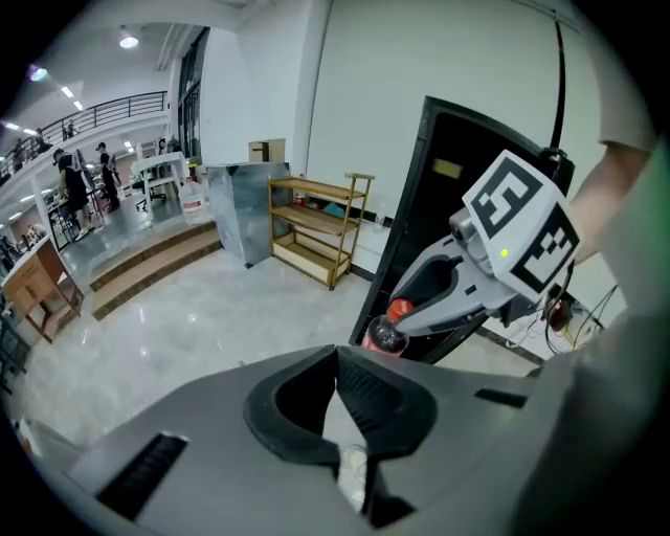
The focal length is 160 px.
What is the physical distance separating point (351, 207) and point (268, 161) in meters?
0.862

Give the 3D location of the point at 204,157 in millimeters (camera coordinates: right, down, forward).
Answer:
(-2255, -1909, 1957)

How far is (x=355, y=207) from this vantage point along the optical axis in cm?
129.1

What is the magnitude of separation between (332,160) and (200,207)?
1.531m

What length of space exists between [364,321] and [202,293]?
3.883ft

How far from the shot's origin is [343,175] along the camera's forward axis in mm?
1192

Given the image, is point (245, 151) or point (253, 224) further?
point (245, 151)

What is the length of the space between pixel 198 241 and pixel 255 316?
120.4 cm

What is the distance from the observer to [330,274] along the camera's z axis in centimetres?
113.3

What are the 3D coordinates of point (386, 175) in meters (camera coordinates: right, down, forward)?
(0.379, -0.671, 1.031)

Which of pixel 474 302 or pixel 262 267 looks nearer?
pixel 474 302

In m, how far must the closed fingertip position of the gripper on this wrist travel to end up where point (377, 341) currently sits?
0.101

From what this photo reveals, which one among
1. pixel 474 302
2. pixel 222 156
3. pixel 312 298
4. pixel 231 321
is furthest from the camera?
pixel 222 156

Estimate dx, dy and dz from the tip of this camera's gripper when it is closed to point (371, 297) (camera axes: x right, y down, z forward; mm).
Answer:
(133, 65, 488)

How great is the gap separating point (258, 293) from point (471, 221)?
1217 mm

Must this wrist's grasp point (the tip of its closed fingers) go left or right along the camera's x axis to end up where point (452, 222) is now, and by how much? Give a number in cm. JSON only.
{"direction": "right", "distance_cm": 10.1}

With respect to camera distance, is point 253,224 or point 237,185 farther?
point 253,224

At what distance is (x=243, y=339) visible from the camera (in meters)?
0.797

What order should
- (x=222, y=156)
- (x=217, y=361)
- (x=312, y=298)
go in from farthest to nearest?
(x=222, y=156) > (x=312, y=298) > (x=217, y=361)

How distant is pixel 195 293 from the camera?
98.3 centimetres

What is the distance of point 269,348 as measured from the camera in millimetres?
789

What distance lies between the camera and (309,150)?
3.996 ft

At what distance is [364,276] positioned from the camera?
1352mm

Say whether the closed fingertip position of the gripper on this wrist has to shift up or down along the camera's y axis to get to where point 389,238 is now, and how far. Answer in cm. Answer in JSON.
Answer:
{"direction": "up", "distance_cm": 14.2}

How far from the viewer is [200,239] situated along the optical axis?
1408 mm

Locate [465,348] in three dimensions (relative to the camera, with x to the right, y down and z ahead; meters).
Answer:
(0.883, 0.548, 0.824)

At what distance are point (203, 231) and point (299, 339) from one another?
169.1 cm
